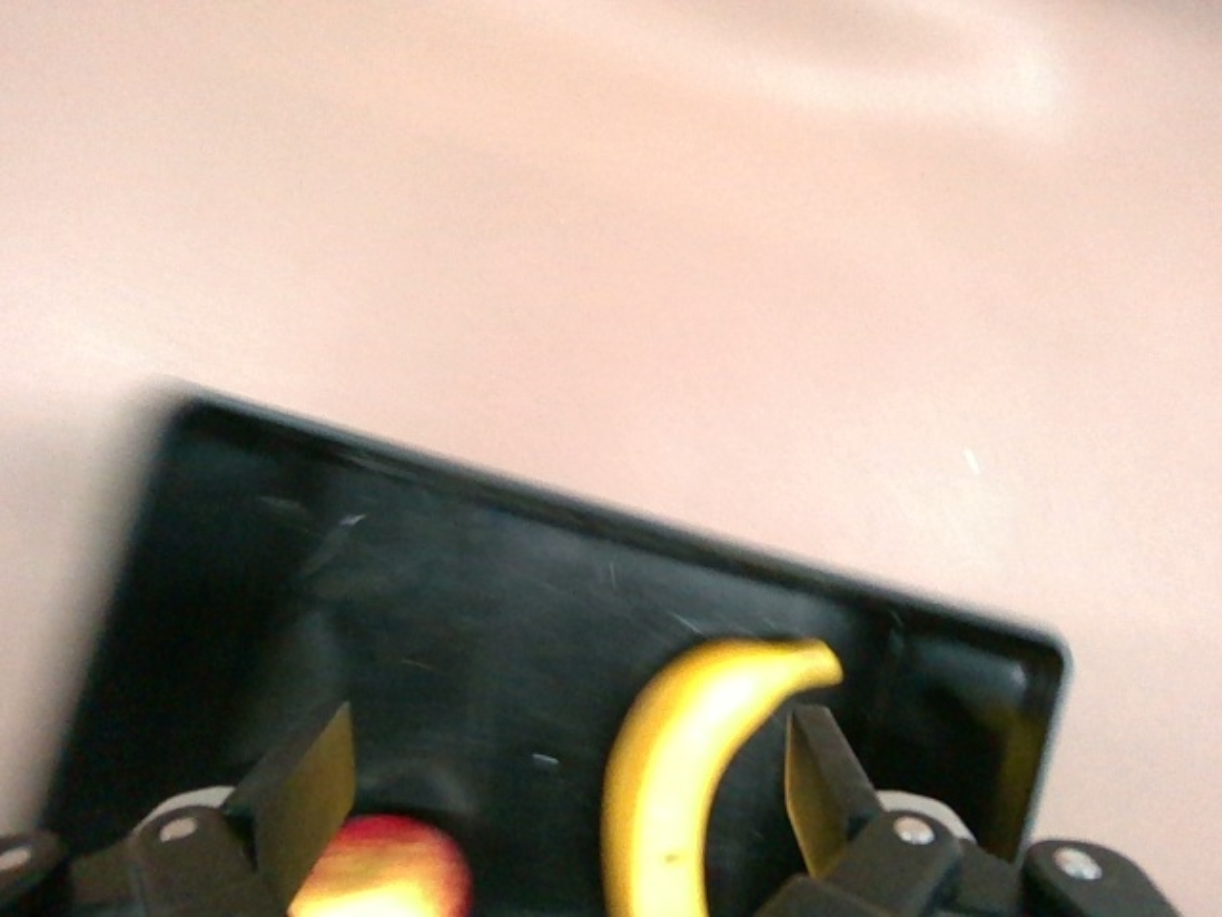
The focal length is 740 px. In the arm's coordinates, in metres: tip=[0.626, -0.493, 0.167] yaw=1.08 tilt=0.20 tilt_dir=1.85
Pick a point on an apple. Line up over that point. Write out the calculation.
Apple: at (382, 872)
Where the gripper would land: (542, 626)
Gap right in the image: about -0.061 m
Gap up in the image: about -0.078 m
Image right, in the arm's axes = (cos(yaw), sin(yaw)) = (cos(1.08), sin(1.08)) = (0.471, 0.882)
Image up, in the arm's axes = (-sin(yaw), cos(yaw)) = (-0.882, 0.471)
Move = gap right * image right + gap up * image up = -0.061 * (0.471, 0.882) + (-0.078) * (-0.882, 0.471) = (0.040, -0.091) m
New position = tip + move = (0.626, -0.493) + (0.040, -0.091) = (0.666, -0.584) m
Distance to move = sqrt(0.040^2 + (-0.091)^2) = 0.099 m
Already lined up (within 0.02 m)? 0.099 >= 0.02, so no
